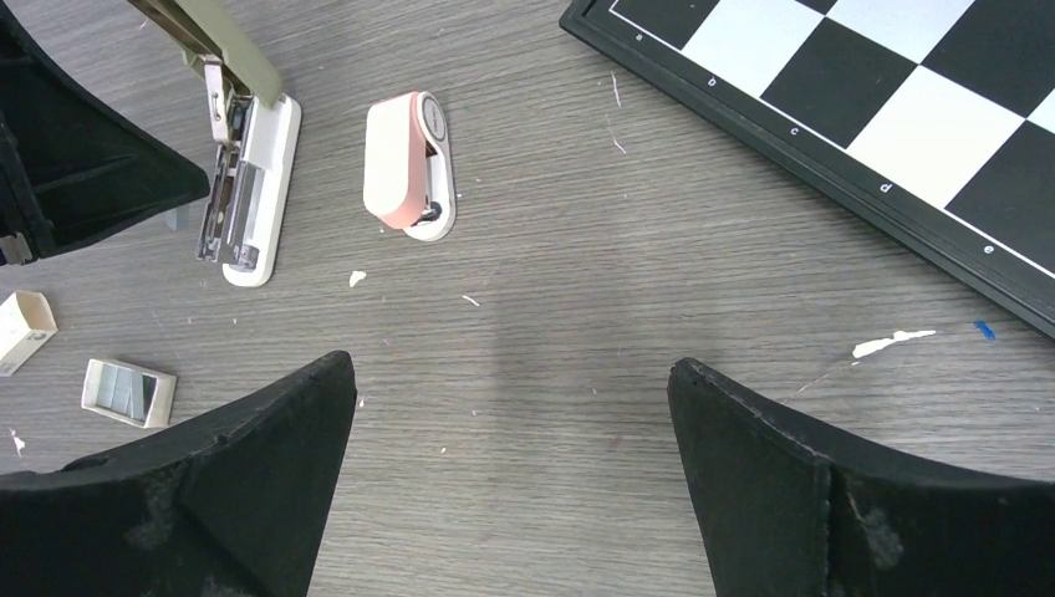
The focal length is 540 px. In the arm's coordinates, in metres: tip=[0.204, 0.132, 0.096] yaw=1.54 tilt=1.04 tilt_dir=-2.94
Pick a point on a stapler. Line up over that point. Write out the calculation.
Stapler: pixel (408, 171)
Spot straight below the gripper: (585, 370)
Error right in the picture ~ -0.064 m
Error up in the picture ~ 0.082 m
Picture right, in the arm's axes = (cos(yaw), sin(yaw)) = (cos(1.54), sin(1.54)) = (0.031, 1.000)
Picture up, in the arm's axes = (-sin(yaw), cos(yaw)) = (-1.000, 0.031)
Move = error right * picture right + error up * picture up = -0.064 * (0.031, 1.000) + 0.082 * (-1.000, 0.031) = (-0.084, -0.061) m
Goal = tip + move = (0.204, 0.132) + (-0.084, -0.061) = (0.120, 0.071) m
Length of the move = sqrt((-0.084)**2 + (-0.061)**2) = 0.104 m
Lined up before the move (within 0.02 m)? 0.104 >= 0.02, so no
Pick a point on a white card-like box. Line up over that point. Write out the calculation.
White card-like box: pixel (27, 320)
Spot straight below the gripper: (585, 370)
Error right in the picture ~ -0.352 m
Error up in the picture ~ 0.031 m
Picture right, in the arm's axes = (cos(yaw), sin(yaw)) = (cos(1.54), sin(1.54)) = (0.031, 1.000)
Picture up, in the arm's axes = (-sin(yaw), cos(yaw)) = (-1.000, 0.031)
Move = error right * picture right + error up * picture up = -0.352 * (0.031, 1.000) + 0.031 * (-1.000, 0.031) = (-0.042, -0.351) m
Goal = tip + move = (0.204, 0.132) + (-0.042, -0.351) = (0.162, -0.219) m
Length of the move = sqrt((-0.042)**2 + (-0.351)**2) = 0.354 m
Lined up before the move (within 0.02 m)? 0.354 >= 0.02, so no
